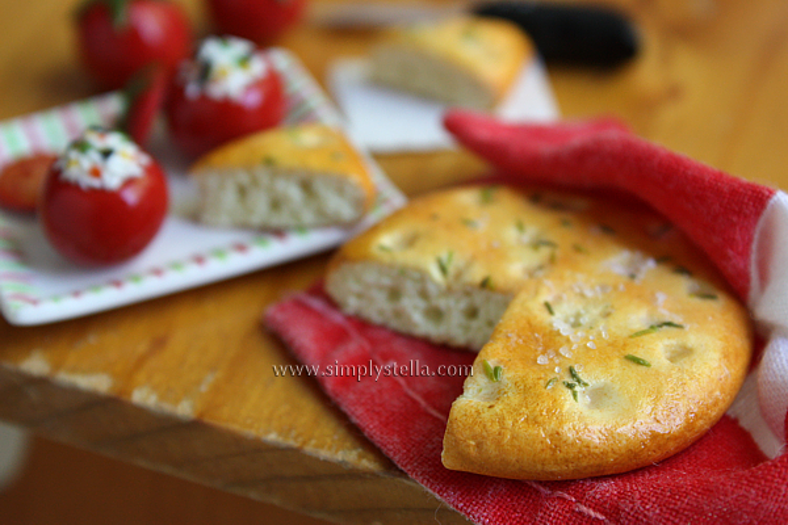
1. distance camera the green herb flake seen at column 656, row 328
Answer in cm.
6.3cm.
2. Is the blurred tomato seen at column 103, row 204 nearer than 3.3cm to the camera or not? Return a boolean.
False
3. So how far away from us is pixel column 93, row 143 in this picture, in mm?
73mm.
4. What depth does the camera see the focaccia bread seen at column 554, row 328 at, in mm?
63mm.
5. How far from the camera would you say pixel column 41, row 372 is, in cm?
7.0cm.
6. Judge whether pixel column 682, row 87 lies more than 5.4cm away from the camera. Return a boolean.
True
